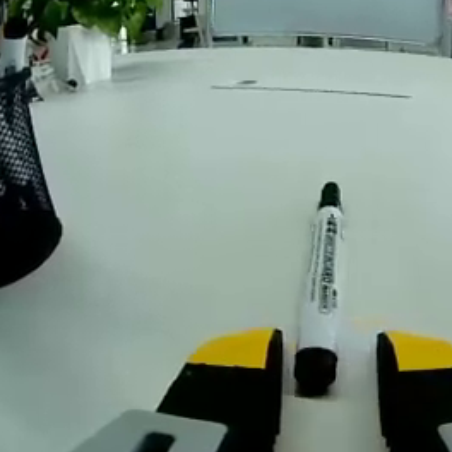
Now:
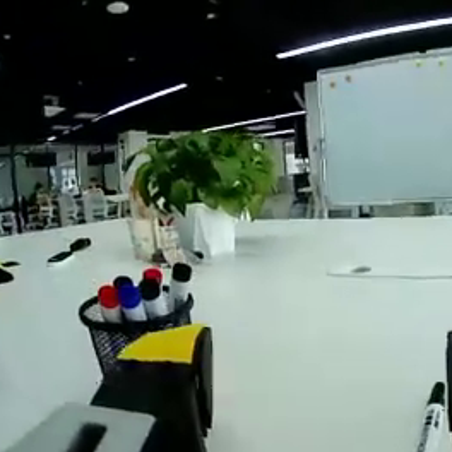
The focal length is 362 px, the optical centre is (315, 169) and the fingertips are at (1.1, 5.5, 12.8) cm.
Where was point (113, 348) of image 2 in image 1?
out of view
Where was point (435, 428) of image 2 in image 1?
[341, 240]
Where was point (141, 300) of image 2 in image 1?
out of view
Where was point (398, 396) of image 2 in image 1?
[284, 200]
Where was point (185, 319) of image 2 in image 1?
[21, 107]
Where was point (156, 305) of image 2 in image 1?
out of view
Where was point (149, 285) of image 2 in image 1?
out of view
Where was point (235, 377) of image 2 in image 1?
[100, 197]
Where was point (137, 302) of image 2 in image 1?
out of view
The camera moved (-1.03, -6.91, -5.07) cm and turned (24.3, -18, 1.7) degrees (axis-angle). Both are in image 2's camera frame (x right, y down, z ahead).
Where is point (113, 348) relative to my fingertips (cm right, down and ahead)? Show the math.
In image 1: out of view, so can't triangulate
Depth by eye ~ 18.7 cm
Right of the camera ~ -13.1 cm
Down from the camera ~ 11.6 cm
From the fingertips = (right, down, depth) - fingertips = (-13.1, 11.6, 18.7) - (1.1, 5.5, 12.8) = (-14.2, 6.1, 5.9) cm
Between the fingers? no
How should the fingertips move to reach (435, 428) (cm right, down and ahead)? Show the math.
In image 1: (341, 240)
Lens distortion: too large to triangulate
Depth by eye ~ 17.8 cm
Right of the camera ~ 7.7 cm
Down from the camera ~ 16.6 cm
From the fingertips = (right, down, depth) - fingertips = (7.7, 16.6, 17.8) - (1.1, 5.5, 12.8) = (6.6, 11.1, 5.0) cm
Between the fingers? no
